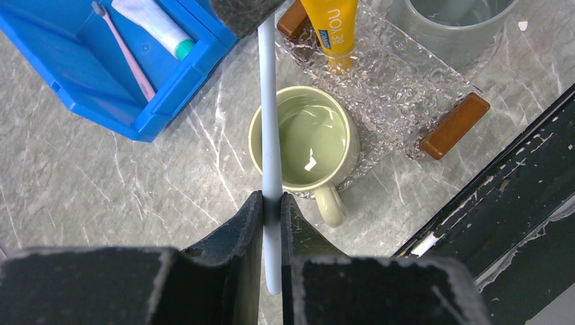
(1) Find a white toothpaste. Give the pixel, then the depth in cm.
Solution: (152,23), 36 centimetres
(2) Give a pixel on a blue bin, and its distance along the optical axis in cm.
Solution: (81,81), 33 centimetres
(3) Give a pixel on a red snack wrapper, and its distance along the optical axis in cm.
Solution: I don't see any red snack wrapper in this image.
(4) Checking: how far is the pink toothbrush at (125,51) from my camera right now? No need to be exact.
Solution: Around 40 centimetres.
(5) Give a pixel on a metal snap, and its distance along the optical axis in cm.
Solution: I can't find the metal snap in this picture.
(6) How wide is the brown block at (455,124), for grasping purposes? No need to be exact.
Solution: Somewhere near 2 centimetres.
